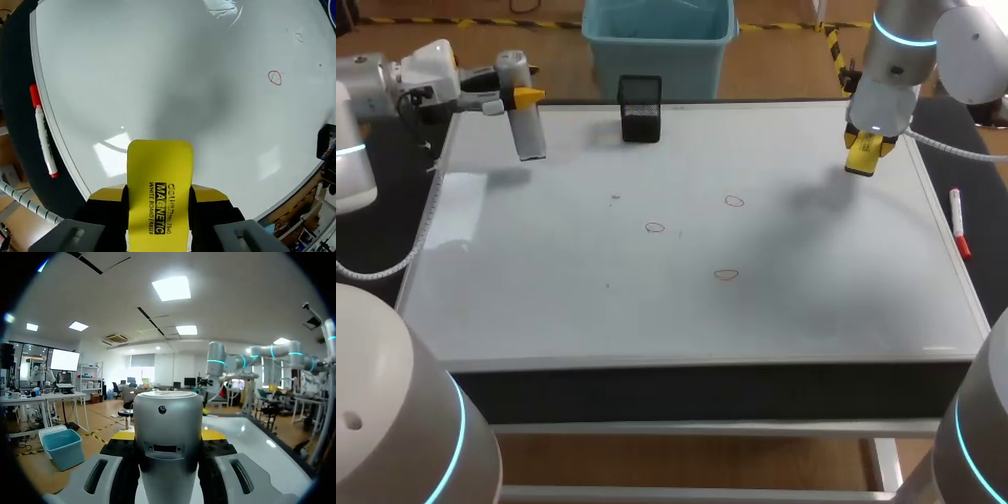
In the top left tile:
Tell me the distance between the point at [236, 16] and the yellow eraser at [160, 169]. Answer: 24.2 centimeters
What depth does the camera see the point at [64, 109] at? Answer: 17.3 centimeters
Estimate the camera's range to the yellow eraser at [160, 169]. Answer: 9.8 centimeters
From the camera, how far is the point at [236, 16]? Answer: 17.3 centimeters
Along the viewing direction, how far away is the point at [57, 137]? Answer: 17.7 centimeters
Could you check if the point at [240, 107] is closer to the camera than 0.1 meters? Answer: no
